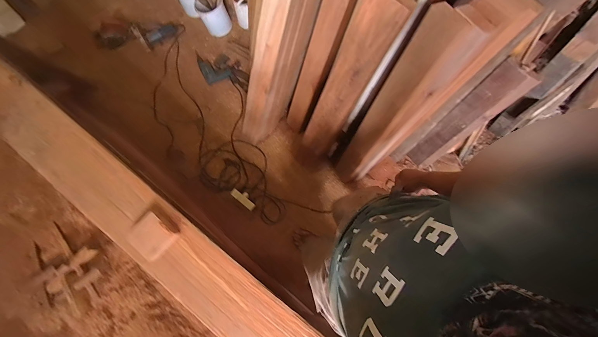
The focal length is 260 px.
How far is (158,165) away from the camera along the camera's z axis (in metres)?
1.458

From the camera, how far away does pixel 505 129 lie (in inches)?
54.63

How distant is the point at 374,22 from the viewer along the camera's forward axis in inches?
28.36

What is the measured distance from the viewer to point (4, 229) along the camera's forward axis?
0.940 meters

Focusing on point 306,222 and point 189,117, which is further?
point 189,117

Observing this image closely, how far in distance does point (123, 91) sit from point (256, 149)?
2.935 ft

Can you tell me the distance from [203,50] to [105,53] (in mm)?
556

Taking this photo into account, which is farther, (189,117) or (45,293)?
(189,117)

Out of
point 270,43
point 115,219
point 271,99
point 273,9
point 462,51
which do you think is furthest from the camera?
point 271,99

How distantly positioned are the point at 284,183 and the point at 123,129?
98.9 centimetres

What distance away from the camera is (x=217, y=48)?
1664 millimetres

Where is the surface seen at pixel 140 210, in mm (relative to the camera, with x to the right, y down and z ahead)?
(-499, 132, 801)

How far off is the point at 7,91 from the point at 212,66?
0.968 m

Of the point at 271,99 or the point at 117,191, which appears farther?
the point at 271,99

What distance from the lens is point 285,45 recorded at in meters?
0.998

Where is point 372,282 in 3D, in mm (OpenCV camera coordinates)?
(102, 157, 352)

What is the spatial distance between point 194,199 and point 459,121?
1426 millimetres

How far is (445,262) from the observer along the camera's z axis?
25.3 cm

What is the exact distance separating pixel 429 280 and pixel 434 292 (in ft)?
0.048

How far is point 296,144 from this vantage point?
152.4cm

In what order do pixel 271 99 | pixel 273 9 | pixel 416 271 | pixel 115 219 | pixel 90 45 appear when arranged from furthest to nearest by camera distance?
pixel 90 45, pixel 271 99, pixel 273 9, pixel 115 219, pixel 416 271

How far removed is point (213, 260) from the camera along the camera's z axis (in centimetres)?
77.8

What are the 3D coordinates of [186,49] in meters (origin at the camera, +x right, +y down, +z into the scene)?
(-0.736, -0.777, 1.672)
